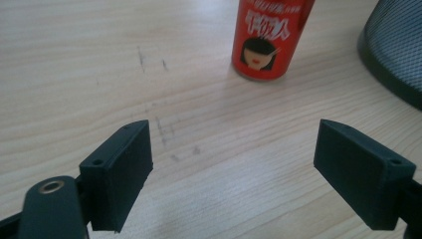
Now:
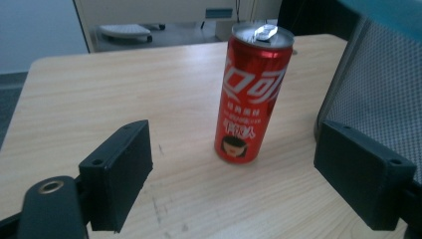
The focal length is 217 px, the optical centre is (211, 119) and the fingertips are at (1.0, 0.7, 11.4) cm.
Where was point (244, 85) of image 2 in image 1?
out of view
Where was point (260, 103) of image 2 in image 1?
out of view
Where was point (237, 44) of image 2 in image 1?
out of view
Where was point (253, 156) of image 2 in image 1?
[282, 70]
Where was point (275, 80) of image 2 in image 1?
out of view
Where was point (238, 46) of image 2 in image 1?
out of view
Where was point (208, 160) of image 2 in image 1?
[224, 77]
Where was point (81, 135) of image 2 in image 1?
[68, 51]
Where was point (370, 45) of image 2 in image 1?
out of view
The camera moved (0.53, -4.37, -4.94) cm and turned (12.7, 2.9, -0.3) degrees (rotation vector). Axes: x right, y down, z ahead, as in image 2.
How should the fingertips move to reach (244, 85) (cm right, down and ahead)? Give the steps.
In image 1: out of view, so can't triangulate
Depth by eye ~ 19.1 cm
Right of the camera = (x - centre x) * depth / focal length = (244 - 211) * 19.1 / 217 = 2.9 cm
Down from the camera = (y - centre y) * depth / focal length = (85 - 119) * 19.1 / 217 = -3.0 cm
Offset = (right, down, depth) - fingertips = (2.9, -3.0, 19.1) - (1.0, 0.7, 11.4) = (1.9, -3.7, 7.7) cm
Between the fingers? no
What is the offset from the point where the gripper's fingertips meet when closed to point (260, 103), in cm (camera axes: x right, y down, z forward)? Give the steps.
In image 1: out of view, so can't triangulate
Depth by eye ~ 20.0 cm
Right of the camera = (x - centre x) * depth / focal length = (260 - 211) * 20.0 / 217 = 4.5 cm
Down from the camera = (y - centre y) * depth / focal length = (103 - 119) * 20.0 / 217 = -1.5 cm
Offset = (right, down, depth) - fingertips = (4.5, -1.5, 20.0) - (1.0, 0.7, 11.4) = (3.5, -2.2, 8.6) cm
Between the fingers? no
